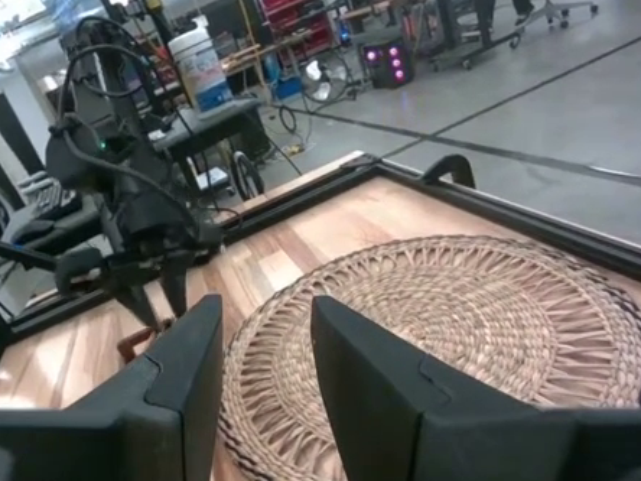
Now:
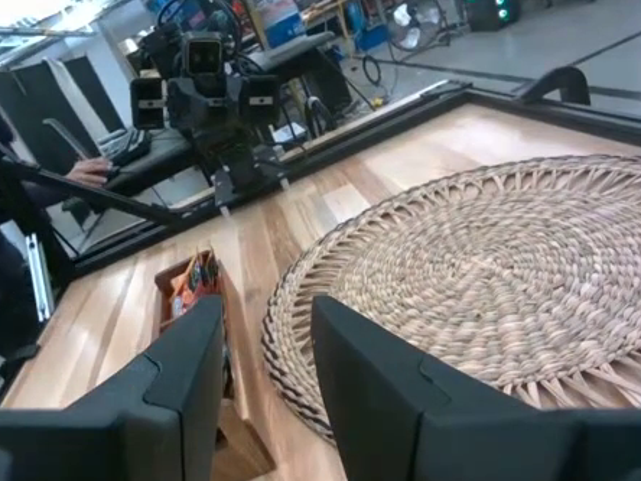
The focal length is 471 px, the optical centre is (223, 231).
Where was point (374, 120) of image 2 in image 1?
[300, 188]
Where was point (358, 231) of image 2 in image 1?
[294, 300]
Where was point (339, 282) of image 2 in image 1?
[281, 350]
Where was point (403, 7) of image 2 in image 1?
[314, 64]
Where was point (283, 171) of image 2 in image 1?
[220, 237]
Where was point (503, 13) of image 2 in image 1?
[399, 74]
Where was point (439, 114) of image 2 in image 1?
[356, 185]
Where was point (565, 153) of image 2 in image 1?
[458, 232]
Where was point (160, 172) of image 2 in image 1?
[93, 228]
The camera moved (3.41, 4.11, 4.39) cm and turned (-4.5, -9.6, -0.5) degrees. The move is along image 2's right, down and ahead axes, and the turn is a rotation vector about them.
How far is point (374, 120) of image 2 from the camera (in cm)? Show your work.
Same point in image 1: (300, 188)
Lens distortion: small
Corrected for the turn = (300, 188) rotated by (4.5, 9.6, 0.5) degrees = (386, 149)
Disparity in y = 149 - 120 = 29 px
Pixels from centre = 149 - 231 = -82 px
Depth = (focal length · move down - pixels from centre · move ahead) / disparity = (471 · 4.11 - (-82) · 4.39) / 29 = (1935.81 - (-359.98)) / 29 = 2295.79 / 29 = 79.2 cm
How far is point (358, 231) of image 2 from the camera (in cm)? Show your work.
Same point in image 1: (294, 300)
Lens distortion: small
Corrected for the turn = (294, 300) rotated by (4.5, 9.6, 0.5) degrees = (376, 265)
Disparity in y = 265 - 231 = 34 px
Pixels from centre = 265 - 231 = 34 px
Depth = (focal length · move down - pixels from centre · move ahead) / disparity = (471 · 4.11 - 34 · 4.39) / 34 = (1935.81 - 149.26) / 34 = 1786.55 / 34 = 52.5 cm
